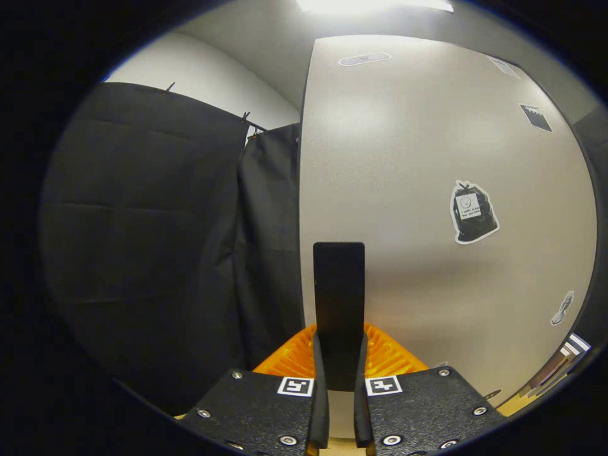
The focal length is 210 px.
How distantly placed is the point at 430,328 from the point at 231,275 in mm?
912

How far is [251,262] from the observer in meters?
0.913

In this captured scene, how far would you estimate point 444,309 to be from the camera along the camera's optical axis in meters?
0.118

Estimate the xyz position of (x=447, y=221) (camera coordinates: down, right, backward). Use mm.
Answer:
(-6, 106, -124)

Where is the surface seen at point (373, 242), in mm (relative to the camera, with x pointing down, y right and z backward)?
(12, 51, -144)

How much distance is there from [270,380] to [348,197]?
146 millimetres

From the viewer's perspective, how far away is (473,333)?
0.104 m

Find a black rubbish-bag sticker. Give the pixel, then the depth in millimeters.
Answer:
(474, 213), 115 millimeters

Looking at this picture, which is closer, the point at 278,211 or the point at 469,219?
the point at 469,219

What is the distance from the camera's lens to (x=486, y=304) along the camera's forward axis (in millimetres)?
104

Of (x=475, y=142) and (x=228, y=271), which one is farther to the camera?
(x=228, y=271)

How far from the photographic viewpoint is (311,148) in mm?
173

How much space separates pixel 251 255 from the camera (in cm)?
92.8

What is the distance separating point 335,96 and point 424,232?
17.3 cm

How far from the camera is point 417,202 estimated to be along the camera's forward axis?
132mm

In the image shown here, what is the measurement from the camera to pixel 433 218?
128mm

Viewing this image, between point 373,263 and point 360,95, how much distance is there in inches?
7.11
